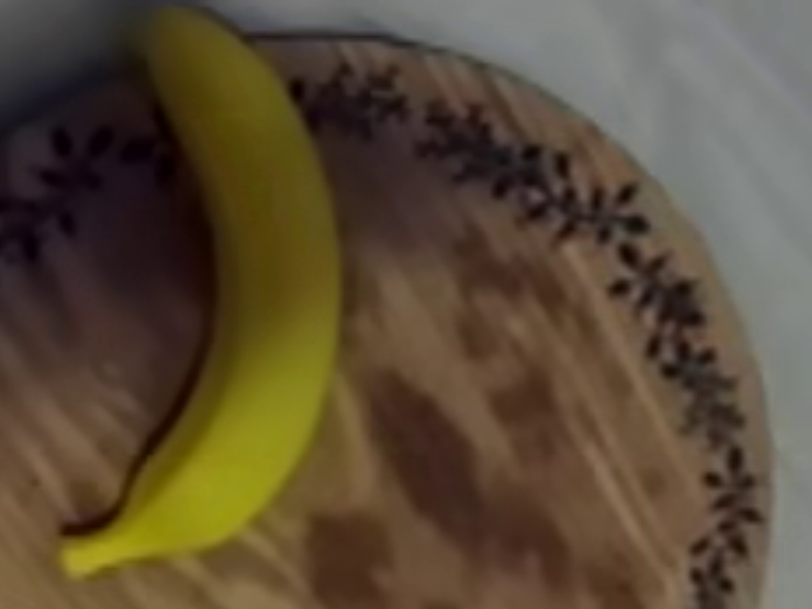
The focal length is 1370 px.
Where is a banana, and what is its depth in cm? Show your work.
Position in the image: (218, 467)
Endpoints: (184, 549), (257, 54)
Span in pixels = √((257 − 184)² + (549 − 54)²) = 500 px
Real span ≈ 12.5 cm
Depth = focal length × real span ÷ span in pixels = 1370 × 12.5 ÷ 500 = 34.2 cm
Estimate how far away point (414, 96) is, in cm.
34.8
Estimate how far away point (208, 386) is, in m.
0.334
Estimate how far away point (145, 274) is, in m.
0.338
